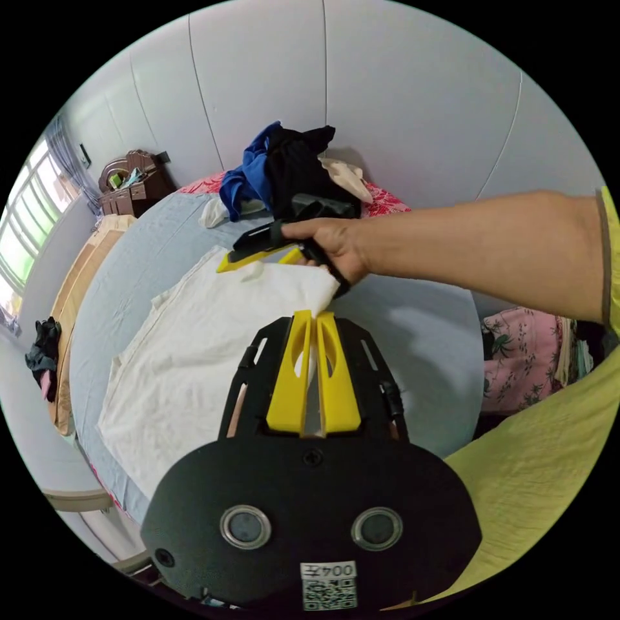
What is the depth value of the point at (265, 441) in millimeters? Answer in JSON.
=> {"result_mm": 49}
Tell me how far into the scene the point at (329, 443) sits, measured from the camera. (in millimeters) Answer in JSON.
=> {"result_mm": 50}
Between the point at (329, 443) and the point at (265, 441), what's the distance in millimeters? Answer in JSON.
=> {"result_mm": 21}
